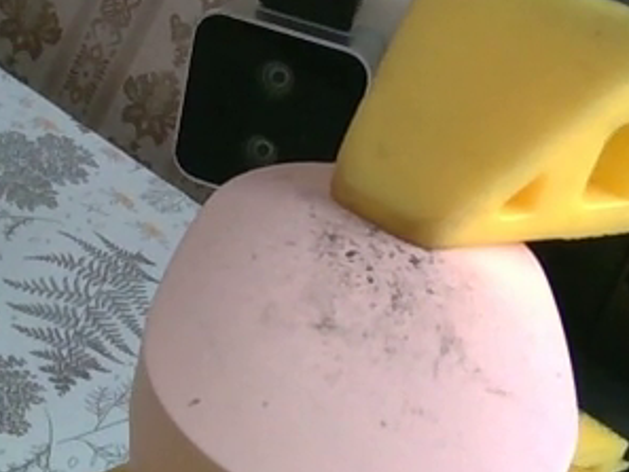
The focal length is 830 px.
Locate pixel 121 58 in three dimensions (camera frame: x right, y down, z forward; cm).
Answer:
(-17.4, -16.1, 74.0)

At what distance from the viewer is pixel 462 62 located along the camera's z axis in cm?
8.8

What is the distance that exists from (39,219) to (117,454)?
0.196 meters

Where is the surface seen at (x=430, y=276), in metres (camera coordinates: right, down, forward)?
(0.011, 0.004, 0.078)

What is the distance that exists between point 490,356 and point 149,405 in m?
0.029

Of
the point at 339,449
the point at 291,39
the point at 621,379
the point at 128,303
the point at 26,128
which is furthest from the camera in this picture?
the point at 26,128

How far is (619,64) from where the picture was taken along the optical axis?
0.083m

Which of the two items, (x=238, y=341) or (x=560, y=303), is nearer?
(x=238, y=341)

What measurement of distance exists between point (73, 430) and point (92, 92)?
15.84 inches

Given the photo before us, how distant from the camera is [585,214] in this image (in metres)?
0.092

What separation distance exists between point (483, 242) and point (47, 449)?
0.389 metres

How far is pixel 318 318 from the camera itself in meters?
0.070

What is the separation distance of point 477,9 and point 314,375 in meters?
0.047

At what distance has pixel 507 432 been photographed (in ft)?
0.217

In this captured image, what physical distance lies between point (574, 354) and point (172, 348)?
4.51 inches

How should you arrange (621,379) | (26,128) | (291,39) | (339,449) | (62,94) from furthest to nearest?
(62,94) > (26,128) > (291,39) > (621,379) > (339,449)

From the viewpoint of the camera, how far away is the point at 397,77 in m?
0.090

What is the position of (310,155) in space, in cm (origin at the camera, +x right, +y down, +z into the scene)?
(-0.1, -1.9, 18.9)

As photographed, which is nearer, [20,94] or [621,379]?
[621,379]

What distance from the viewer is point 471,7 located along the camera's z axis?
90 millimetres

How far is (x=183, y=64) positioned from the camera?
2.384 feet

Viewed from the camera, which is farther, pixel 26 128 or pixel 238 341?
pixel 26 128

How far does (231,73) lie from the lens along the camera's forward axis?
0.187 m
